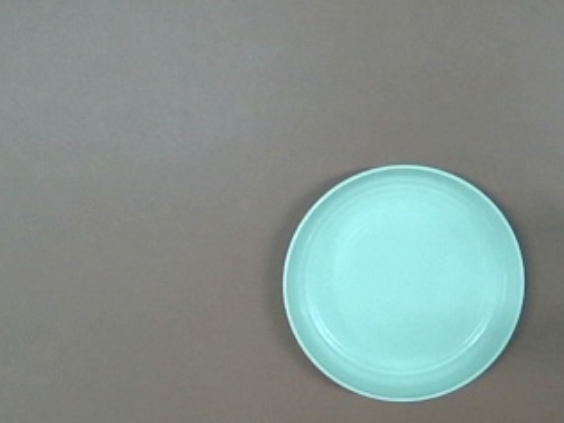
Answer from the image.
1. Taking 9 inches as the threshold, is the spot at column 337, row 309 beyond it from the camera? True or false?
true
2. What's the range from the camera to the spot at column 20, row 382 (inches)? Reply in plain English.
The camera is 24.8 inches from the spot at column 20, row 382.
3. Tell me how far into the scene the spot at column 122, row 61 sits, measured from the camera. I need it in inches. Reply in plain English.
It's roughly 23.4 inches from the lens.
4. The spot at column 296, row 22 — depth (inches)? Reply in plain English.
It's 22.7 inches away.
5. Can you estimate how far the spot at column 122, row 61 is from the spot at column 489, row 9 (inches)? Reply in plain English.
roughly 11.8 inches
